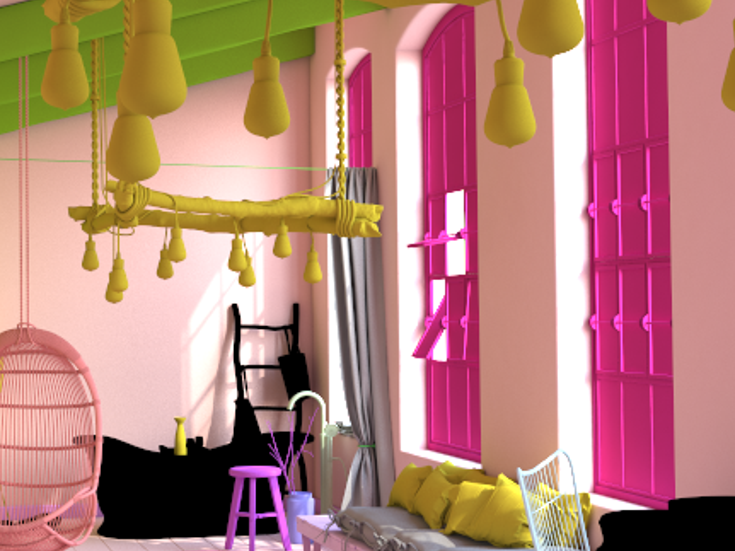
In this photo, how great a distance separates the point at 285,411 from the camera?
12789mm

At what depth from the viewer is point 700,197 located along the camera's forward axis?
685 cm

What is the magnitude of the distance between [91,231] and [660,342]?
10.6 ft

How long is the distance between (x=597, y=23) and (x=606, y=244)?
1186 mm

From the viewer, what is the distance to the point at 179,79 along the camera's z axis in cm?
220

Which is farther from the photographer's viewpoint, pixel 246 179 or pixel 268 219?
pixel 246 179

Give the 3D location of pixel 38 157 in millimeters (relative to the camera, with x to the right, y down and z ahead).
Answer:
(-2696, -969, 12207)

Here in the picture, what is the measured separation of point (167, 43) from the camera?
2205 mm

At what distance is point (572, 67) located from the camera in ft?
27.3

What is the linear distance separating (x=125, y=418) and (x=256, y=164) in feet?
7.89

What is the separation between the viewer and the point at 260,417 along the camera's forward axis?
12.7 metres

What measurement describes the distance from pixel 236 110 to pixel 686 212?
638 centimetres

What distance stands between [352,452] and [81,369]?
361 cm

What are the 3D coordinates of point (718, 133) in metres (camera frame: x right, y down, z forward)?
(1.48, -0.60, 6.70)

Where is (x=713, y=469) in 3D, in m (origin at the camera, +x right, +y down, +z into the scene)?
(1.47, 0.83, 6.76)

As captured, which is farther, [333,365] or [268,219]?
[333,365]

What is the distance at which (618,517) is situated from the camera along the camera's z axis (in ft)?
21.6

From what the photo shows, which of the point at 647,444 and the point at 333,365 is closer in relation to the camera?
the point at 647,444

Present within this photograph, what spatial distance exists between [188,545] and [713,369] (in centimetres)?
521

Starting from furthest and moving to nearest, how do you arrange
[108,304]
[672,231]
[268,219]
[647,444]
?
1. [108,304]
2. [268,219]
3. [647,444]
4. [672,231]

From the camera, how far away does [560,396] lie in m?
8.27

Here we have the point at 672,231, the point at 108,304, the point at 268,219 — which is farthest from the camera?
the point at 108,304

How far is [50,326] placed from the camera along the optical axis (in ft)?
40.0
